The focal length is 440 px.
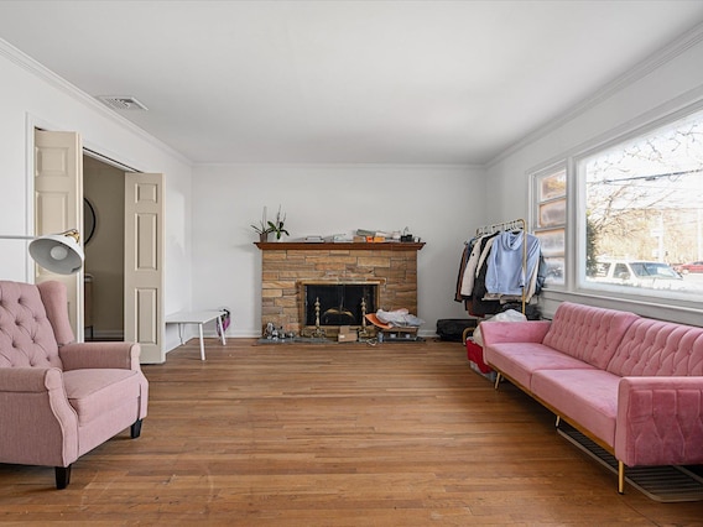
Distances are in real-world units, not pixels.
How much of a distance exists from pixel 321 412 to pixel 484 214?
4.39 m

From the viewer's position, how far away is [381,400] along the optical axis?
358 cm

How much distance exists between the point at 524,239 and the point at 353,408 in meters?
2.60

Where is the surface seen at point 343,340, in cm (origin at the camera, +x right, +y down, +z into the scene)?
(-11, 109, 615)

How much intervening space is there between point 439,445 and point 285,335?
383cm

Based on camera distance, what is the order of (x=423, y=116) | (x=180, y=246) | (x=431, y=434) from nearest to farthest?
(x=431, y=434)
(x=423, y=116)
(x=180, y=246)

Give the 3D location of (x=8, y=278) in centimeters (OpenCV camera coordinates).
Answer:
(-229, 10, 289)

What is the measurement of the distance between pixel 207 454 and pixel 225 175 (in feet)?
15.3

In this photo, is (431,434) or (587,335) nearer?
(431,434)

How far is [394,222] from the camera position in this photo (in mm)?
6527

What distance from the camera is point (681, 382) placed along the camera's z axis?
2.07m

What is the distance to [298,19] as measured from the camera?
2.58 metres

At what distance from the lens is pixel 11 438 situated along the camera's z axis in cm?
213

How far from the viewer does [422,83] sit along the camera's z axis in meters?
3.49

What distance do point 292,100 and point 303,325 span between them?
3412 mm

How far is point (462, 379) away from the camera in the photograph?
166 inches

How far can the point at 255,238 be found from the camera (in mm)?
6414

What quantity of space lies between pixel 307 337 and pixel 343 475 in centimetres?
399

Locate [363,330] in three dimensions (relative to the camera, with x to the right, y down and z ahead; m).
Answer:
(0.17, 0.97, 6.31)

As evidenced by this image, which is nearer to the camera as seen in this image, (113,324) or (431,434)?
(431,434)

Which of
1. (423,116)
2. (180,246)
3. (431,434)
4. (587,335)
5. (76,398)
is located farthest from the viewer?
(180,246)

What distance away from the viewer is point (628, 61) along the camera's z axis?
309 cm

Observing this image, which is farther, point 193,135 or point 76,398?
point 193,135
